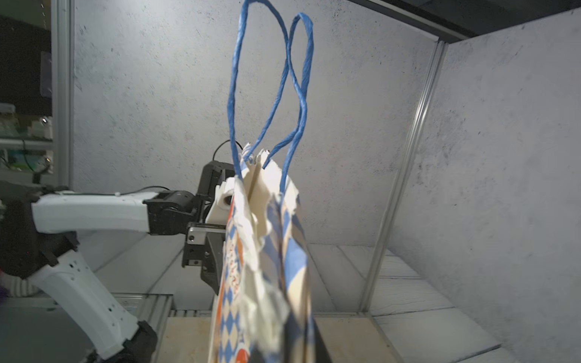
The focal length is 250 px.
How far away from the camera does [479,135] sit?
659 mm

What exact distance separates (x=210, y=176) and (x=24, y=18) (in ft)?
2.13

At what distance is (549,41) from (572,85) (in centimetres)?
11.0

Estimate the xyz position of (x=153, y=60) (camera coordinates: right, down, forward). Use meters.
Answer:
(-0.336, -0.276, 0.615)

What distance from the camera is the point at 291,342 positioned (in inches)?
3.17

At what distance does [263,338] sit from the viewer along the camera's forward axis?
0.08 metres

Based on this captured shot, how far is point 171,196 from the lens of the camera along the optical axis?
0.42 metres

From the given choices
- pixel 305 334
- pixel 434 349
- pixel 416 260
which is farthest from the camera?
pixel 416 260

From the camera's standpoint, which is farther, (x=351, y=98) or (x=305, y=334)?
(x=351, y=98)

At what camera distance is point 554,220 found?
1.657 feet

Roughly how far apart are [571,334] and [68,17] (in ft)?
3.86

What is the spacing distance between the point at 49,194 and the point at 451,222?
2.975ft

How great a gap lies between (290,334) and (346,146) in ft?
2.47

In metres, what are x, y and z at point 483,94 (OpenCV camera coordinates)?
(0.506, -0.213, 0.656)

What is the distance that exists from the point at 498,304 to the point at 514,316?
0.04 m

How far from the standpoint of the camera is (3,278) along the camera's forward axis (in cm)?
66.5

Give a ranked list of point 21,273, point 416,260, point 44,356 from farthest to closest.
point 416,260 > point 44,356 > point 21,273

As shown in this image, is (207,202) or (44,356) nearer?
(207,202)

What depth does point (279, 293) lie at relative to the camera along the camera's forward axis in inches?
3.52

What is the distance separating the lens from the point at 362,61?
0.73 meters

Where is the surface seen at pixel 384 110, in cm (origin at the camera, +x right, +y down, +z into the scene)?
(29.8, -21.0, 79.2)

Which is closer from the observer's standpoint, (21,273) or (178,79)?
(21,273)

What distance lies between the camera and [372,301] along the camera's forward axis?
94.6 cm
